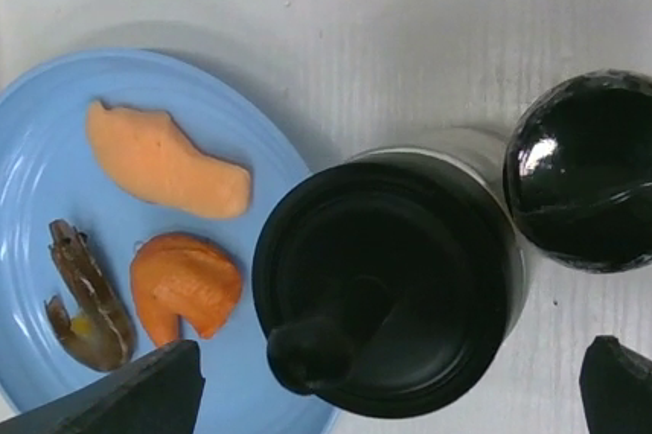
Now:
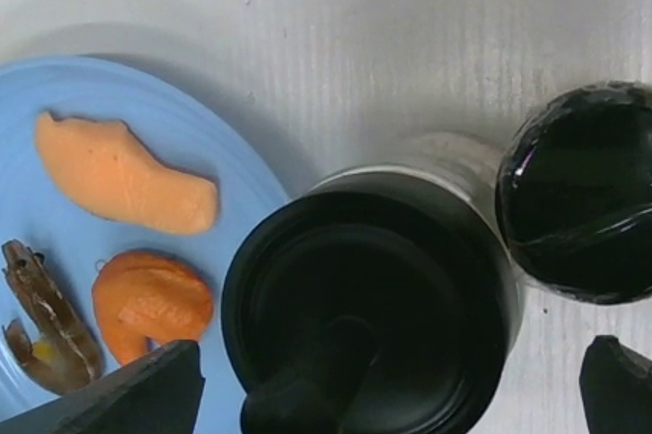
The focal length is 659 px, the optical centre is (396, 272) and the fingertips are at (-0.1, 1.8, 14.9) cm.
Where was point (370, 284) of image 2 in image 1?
[387, 246]
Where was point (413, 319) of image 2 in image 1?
[424, 280]
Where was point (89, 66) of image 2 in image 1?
[138, 57]
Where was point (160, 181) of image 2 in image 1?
[198, 168]
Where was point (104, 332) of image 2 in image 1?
[138, 309]
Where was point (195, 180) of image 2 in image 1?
[231, 168]
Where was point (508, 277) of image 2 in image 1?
[512, 247]
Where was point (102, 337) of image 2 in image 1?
[136, 313]
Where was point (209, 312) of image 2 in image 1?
[238, 292]
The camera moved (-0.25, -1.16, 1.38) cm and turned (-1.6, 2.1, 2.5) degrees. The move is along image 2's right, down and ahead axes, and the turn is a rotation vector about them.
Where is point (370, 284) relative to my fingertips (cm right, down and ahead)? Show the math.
Match in image 1: (387, 246)
Lens distortion: small
Without the rotation = (387, 246) rotated by (1.6, -2.1, -2.5) degrees = (361, 228)
Parallax in y = 228 - 284 = -56 px
Pixels from centre = 228 - 272 = -44 px
Depth = (focal length · move down - pixels from centre · move ahead) / parallax = (659 · (-1.16) - (-44) · 1.38) / (-56) = (-764.44 - (-60.72)) / (-56) = -703.72 / (-56) = 12.6 cm
Right of the camera = (x - centre x) · depth / focal length = (370 - 396) · 12.6 / 659 = -0.5 cm
Down from the camera = (y - centre y) · depth / focal length = (284 - 272) · 12.6 / 659 = 0.2 cm
From the fingertips = (right, down, depth) - fingertips = (-0.5, 0.2, 12.6) - (-0.1, 1.8, 14.9) = (-0.4, -1.6, -2.3) cm
If I closed now, would that point be between the fingertips? no
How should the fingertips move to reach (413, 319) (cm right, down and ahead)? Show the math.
Match in image 1: (424, 280)
Lens distortion: small
Without the rotation = (424, 280) rotated by (1.6, -2.1, -2.5) degrees = (400, 261)
Parallax in y = 261 - 319 = -58 px
Pixels from centre = 261 - 272 = -11 px
Depth = (focal length · move down - pixels from centre · move ahead) / parallax = (659 · (-1.16) - (-11) · 1.38) / (-58) = (-764.44 - (-15.18)) / (-58) = -749.26 / (-58) = 12.9 cm
Right of the camera = (x - centre x) · depth / focal length = (413 - 396) · 12.9 / 659 = 0.3 cm
Down from the camera = (y - centre y) · depth / focal length = (319 - 272) · 12.9 / 659 = 0.9 cm
From the fingertips = (right, down, depth) - fingertips = (0.3, 0.9, 12.9) - (-0.1, 1.8, 14.9) = (0.4, -0.9, -2.0) cm
If I closed now, would that point be between the fingertips? no
